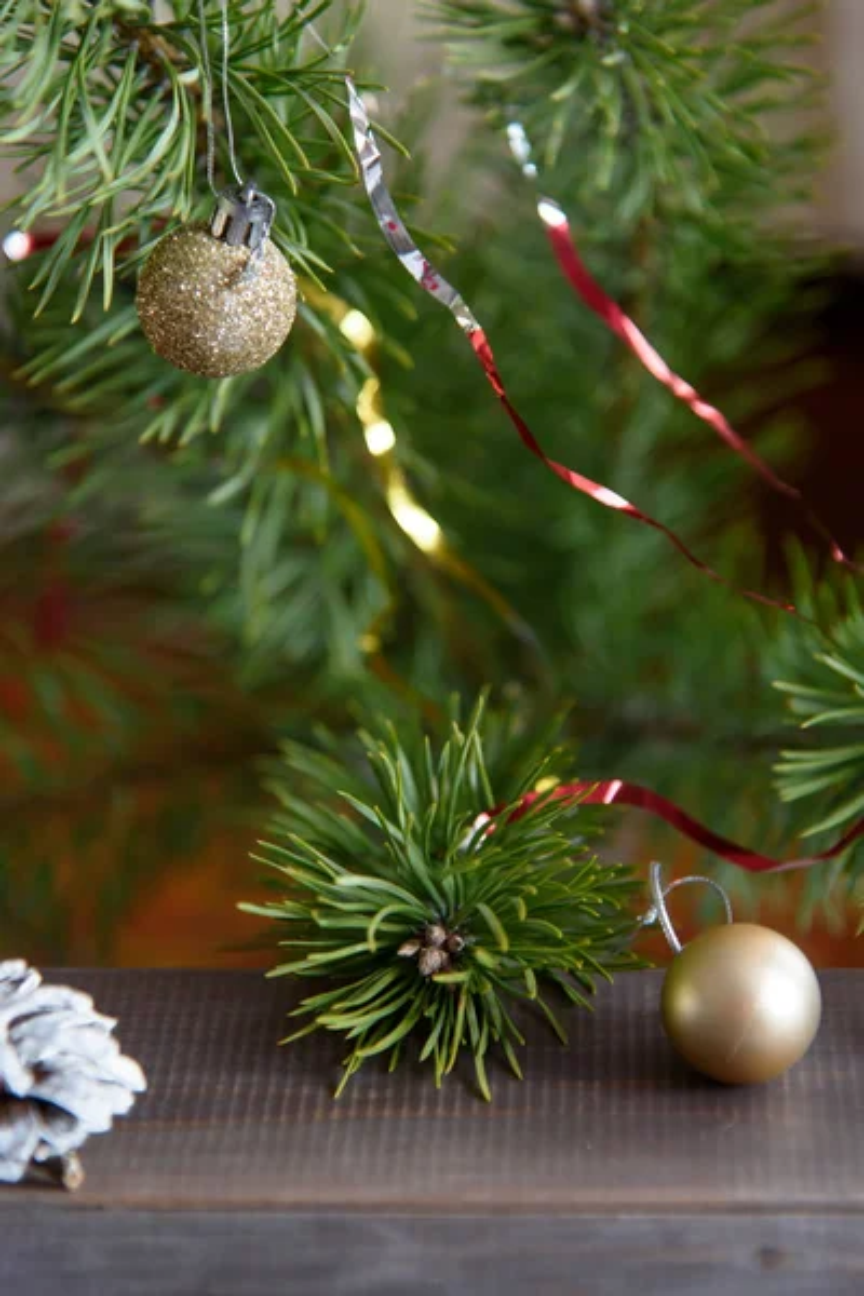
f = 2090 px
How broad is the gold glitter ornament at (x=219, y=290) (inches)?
1.4in
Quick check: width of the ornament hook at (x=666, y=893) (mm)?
21mm
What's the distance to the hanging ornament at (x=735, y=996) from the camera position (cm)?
47.9cm
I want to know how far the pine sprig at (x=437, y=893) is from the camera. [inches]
19.5in
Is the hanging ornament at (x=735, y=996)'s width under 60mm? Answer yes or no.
yes
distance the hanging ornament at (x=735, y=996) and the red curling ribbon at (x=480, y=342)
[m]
0.174m
